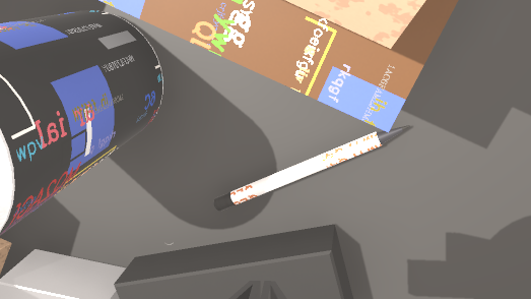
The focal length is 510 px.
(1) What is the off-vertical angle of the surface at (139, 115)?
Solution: 0°.
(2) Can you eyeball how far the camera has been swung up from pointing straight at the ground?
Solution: 23°.
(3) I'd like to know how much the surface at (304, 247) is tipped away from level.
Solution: 90°.
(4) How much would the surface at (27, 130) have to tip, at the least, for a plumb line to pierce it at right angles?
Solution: 90°.
